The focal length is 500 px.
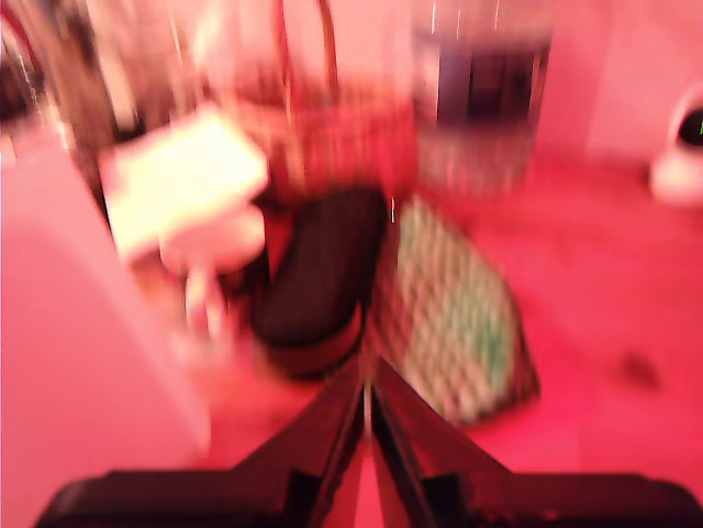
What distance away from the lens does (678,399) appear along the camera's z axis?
1.114 feet

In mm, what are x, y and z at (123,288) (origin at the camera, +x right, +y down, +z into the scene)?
(-118, 11, 250)

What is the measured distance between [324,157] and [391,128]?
0.079m

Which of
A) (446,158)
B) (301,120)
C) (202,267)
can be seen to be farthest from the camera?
(446,158)

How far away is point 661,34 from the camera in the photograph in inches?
21.66

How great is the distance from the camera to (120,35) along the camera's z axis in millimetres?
688

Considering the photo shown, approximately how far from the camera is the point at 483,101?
527 mm

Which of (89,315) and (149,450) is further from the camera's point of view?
(149,450)

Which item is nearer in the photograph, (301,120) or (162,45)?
(301,120)

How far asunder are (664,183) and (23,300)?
60.6cm

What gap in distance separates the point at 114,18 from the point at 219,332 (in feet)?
1.757

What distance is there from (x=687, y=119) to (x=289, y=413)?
1.647 ft

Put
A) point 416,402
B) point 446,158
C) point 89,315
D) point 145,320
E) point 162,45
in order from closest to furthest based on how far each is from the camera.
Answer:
point 416,402, point 89,315, point 145,320, point 446,158, point 162,45

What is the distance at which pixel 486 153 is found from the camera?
565 millimetres

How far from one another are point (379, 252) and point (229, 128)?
8.67 inches

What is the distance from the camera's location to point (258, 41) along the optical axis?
69.0cm

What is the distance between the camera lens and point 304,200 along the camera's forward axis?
20.94 inches

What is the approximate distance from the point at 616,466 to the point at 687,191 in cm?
37.8

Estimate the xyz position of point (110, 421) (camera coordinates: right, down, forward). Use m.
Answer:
(-0.123, 0.077, 0.248)

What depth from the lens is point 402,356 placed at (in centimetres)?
36.4

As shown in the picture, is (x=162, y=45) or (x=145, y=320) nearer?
(x=145, y=320)

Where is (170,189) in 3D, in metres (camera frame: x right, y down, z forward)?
(-0.180, -0.074, 0.477)

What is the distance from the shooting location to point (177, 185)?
47.8cm
